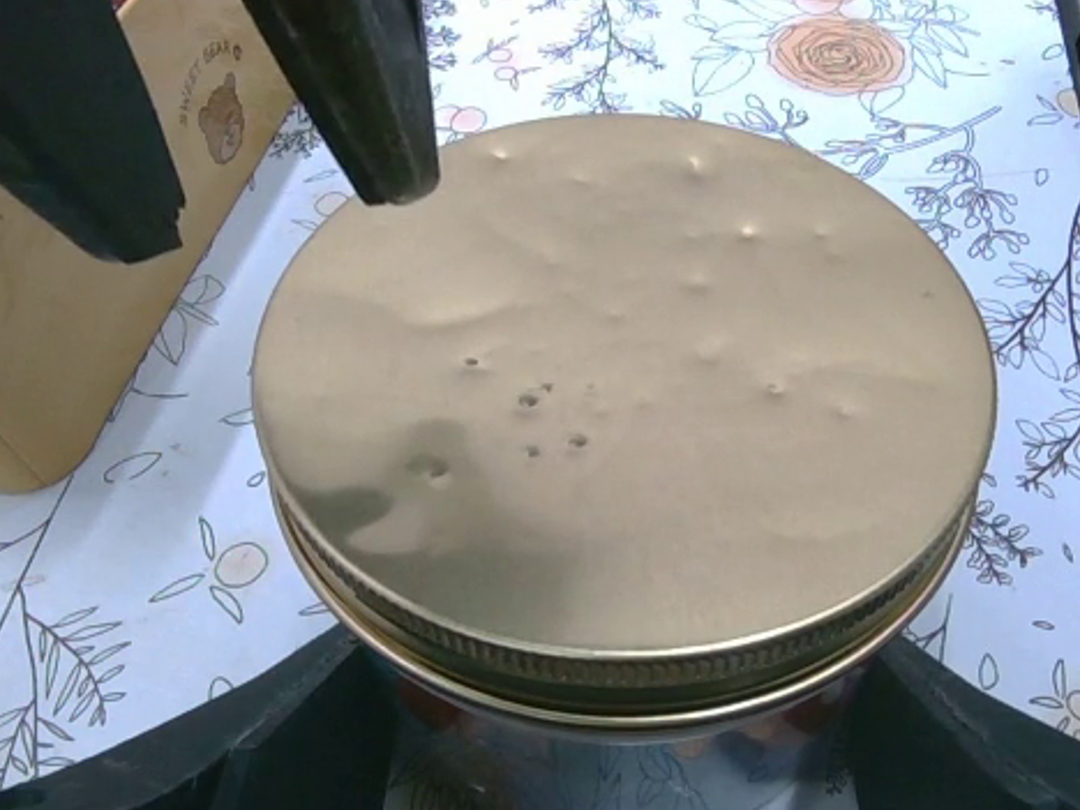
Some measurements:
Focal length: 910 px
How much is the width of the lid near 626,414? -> The lid near 626,414: about 3.0 inches.
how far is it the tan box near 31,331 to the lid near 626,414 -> Just about 4.9 inches.
